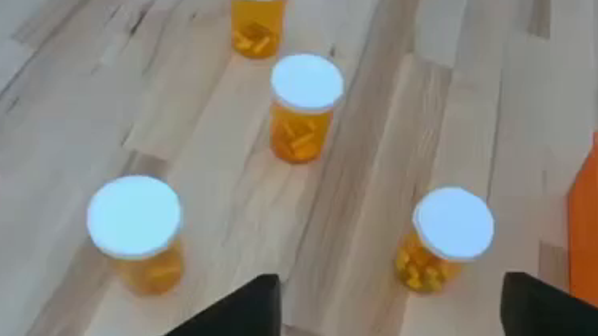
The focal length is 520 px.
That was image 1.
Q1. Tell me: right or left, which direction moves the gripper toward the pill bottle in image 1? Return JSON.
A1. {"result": "right"}

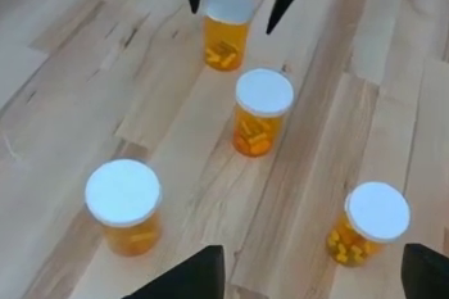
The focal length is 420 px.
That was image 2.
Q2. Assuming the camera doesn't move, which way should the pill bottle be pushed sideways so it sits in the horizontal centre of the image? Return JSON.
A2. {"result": "left"}

